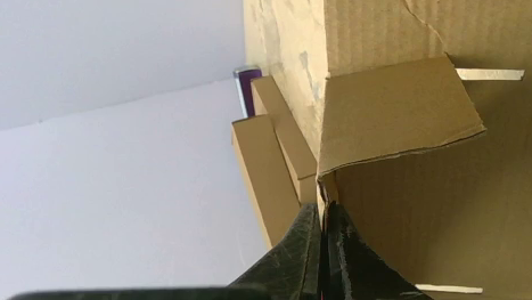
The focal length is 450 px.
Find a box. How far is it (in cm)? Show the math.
Location: (261, 162)
Endpoints: (246, 187), (287, 173)
Span in the image = √((287 − 246)² + (187 − 173)²) = 43 px
Physical span ≈ 5.5 cm
Depth = focal length × physical span ÷ span in the image = 450 × 5.5 ÷ 43 = 57.6 cm
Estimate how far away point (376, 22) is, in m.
0.141
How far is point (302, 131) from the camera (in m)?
0.586
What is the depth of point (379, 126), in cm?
13.0
